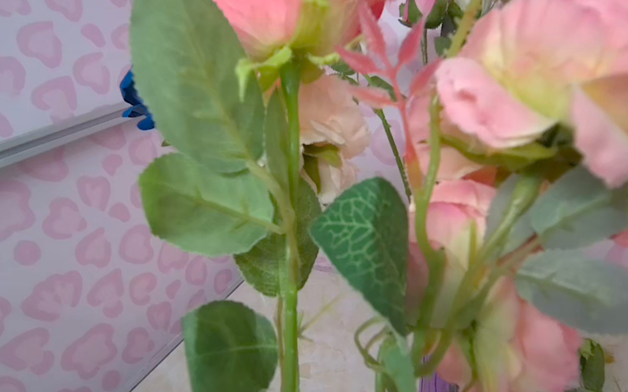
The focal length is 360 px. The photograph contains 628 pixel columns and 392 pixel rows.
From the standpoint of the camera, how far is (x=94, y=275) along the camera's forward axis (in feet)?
2.089

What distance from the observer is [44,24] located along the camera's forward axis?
57.4 centimetres

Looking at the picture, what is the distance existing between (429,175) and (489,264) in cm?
3.0

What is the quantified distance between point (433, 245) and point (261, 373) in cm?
7.7

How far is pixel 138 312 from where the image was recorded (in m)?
0.699

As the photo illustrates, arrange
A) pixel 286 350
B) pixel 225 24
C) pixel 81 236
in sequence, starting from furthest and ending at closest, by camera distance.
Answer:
pixel 81 236 → pixel 286 350 → pixel 225 24

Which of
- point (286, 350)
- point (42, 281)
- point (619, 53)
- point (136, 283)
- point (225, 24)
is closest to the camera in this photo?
point (619, 53)

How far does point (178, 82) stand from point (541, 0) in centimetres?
8.9

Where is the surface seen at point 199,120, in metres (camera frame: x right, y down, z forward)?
(-0.032, -0.019, 0.101)

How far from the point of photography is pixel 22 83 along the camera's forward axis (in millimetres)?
555

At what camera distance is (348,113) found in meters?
0.132

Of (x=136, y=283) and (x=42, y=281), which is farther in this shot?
(x=136, y=283)

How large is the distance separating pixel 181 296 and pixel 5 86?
45.4 centimetres

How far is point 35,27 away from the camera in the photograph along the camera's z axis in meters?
0.567

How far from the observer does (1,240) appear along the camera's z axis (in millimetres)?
535

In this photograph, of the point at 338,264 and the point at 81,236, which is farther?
the point at 81,236

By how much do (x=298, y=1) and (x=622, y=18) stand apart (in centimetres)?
7.5

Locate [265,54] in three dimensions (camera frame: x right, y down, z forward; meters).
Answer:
(-0.014, -0.038, 0.107)

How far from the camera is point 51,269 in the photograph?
1.920 ft

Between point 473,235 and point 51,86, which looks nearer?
point 473,235

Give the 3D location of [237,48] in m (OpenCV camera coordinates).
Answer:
(-0.021, -0.037, 0.100)

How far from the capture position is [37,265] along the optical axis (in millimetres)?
570

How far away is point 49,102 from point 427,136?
66.3 centimetres
